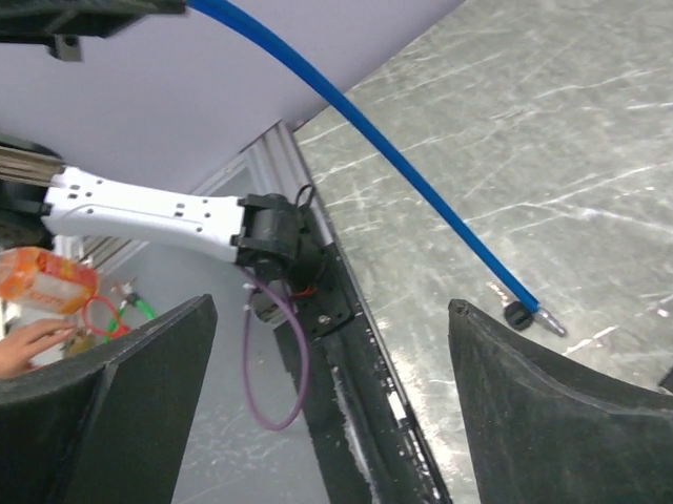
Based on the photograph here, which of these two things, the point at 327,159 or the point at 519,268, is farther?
the point at 327,159

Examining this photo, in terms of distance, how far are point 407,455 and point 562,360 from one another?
428 millimetres

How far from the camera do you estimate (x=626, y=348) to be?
16.06 inches

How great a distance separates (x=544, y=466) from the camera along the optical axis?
0.247 ft

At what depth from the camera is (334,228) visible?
64.0 cm

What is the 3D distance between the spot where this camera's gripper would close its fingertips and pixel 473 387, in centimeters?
5.3

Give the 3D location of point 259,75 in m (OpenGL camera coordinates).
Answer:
(-0.119, 0.274, -0.705)

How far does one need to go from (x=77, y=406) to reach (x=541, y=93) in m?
0.60

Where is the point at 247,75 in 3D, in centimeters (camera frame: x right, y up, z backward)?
(-13.6, 27.1, -69.8)

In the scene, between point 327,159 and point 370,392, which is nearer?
point 370,392

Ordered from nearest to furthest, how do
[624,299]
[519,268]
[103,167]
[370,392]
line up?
[624,299]
[519,268]
[370,392]
[103,167]

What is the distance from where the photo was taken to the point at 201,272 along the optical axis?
0.74 m

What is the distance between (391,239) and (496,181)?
14.6cm

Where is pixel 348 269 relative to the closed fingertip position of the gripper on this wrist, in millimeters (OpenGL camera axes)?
(19, -5, -447)

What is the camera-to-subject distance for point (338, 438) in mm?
515

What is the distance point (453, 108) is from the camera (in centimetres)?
60.9

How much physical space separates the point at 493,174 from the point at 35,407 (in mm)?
543

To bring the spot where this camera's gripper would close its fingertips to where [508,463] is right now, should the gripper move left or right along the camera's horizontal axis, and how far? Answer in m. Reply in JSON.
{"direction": "right", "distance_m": 0.038}

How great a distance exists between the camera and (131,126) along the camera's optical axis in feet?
2.30

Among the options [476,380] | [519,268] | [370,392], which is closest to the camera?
[476,380]

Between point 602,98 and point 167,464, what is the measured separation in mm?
570

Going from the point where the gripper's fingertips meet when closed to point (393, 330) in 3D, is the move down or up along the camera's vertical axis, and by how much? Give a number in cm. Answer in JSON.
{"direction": "down", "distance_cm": 7.4}

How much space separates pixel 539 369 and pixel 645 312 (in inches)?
16.08

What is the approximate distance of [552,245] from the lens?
0.48 metres

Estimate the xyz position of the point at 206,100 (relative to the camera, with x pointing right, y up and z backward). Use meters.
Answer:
(-0.201, 0.236, -0.709)

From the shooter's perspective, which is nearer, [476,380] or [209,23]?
[476,380]

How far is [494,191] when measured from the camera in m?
0.53
